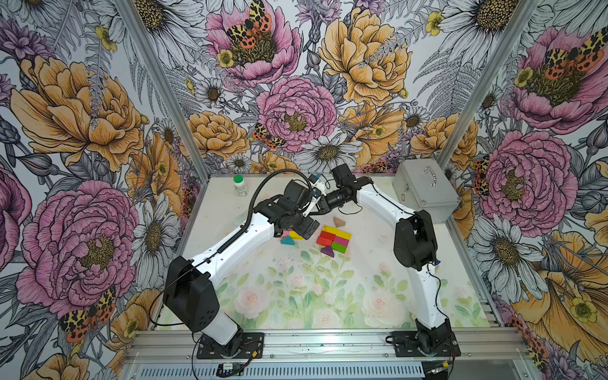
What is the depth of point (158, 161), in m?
0.891
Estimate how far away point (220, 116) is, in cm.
102.0
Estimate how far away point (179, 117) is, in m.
0.994
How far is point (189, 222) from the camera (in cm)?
112.0
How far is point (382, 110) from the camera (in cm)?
100.8
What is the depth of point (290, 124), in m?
1.053
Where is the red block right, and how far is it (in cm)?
(329, 236), 100.4 cm
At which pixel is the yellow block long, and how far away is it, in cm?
(339, 233), 101.3 cm
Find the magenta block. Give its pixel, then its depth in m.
(338, 239), 0.993 m
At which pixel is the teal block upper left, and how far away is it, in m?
(288, 240), 0.980 m
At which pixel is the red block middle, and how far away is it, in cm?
(320, 240), 98.4 cm
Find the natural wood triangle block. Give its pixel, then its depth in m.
(338, 223), 1.038 m
